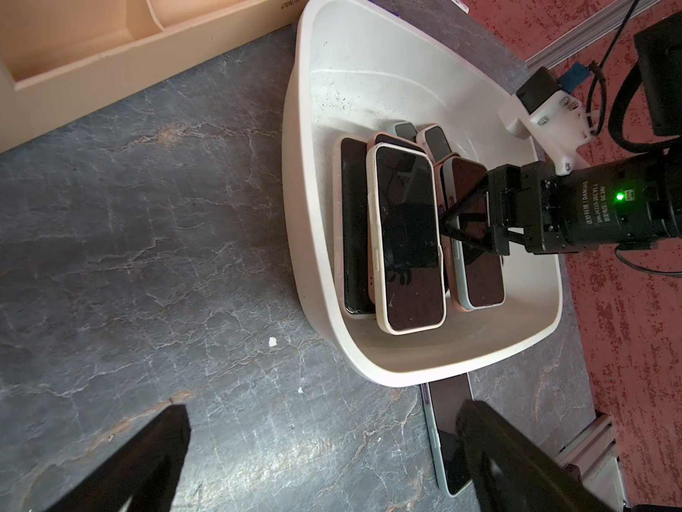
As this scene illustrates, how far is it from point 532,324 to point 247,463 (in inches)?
12.40

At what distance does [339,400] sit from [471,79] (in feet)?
1.150

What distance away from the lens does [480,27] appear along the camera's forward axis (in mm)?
560

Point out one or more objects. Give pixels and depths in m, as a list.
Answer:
- cream-cased phone (407, 240): 0.251 m

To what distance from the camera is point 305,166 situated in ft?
0.553

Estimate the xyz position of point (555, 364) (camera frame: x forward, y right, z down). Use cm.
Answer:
(50.2, 35.8, 17.0)

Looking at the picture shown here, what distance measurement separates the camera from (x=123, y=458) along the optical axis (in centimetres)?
6.8

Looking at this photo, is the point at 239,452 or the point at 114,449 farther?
the point at 239,452

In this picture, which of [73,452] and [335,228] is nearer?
[73,452]

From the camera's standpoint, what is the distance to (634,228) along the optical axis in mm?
201

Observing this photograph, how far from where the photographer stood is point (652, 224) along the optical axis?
195mm

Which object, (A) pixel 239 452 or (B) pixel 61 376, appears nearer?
(B) pixel 61 376

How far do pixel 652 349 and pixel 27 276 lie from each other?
2.811 feet

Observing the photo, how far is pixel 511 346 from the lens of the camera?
266 mm

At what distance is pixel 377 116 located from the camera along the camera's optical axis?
33.5cm

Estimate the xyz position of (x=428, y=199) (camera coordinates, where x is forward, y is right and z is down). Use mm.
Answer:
(273, 81, -49)

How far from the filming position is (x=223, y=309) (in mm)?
203

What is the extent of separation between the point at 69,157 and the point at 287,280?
15.9 cm
